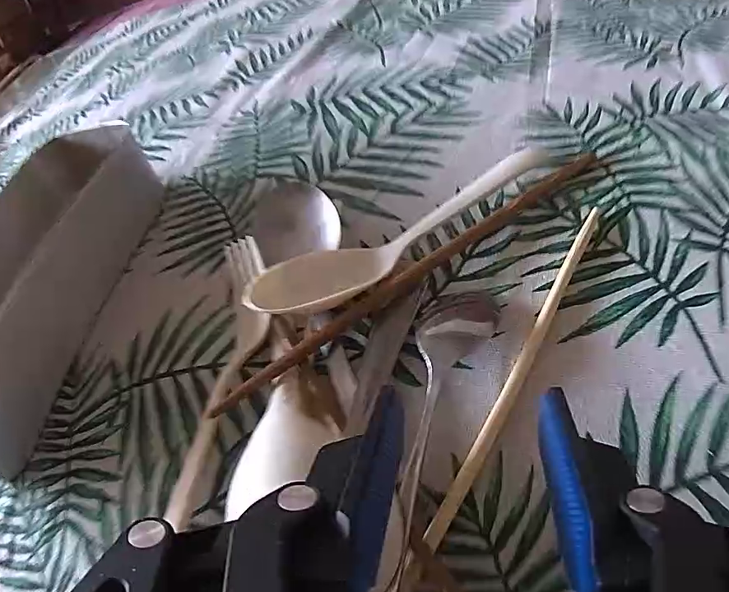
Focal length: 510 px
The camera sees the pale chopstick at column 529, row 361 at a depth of 173 mm.
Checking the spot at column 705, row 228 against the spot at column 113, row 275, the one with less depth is the spot at column 705, row 228.
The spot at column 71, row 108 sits 502 mm from the camera.
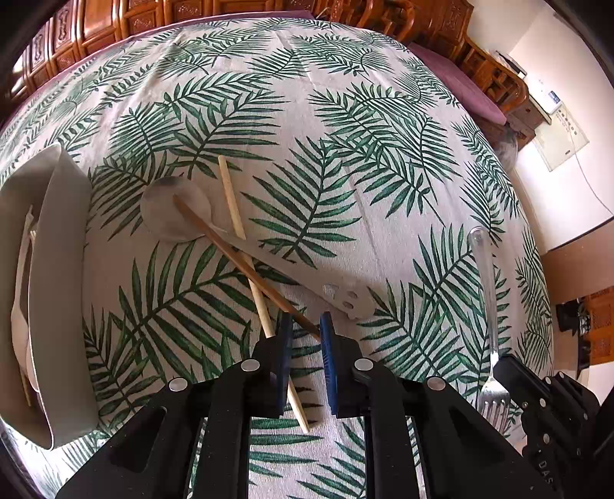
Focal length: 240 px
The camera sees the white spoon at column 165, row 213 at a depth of 137 mm.
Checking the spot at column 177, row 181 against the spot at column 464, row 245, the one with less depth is the spot at column 177, row 181.
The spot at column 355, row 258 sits 154 mm from the camera.
